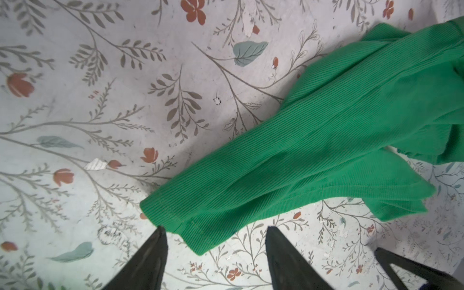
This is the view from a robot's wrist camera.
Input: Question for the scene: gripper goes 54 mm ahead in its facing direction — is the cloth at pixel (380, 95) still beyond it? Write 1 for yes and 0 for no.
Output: 1
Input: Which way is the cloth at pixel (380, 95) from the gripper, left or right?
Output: right
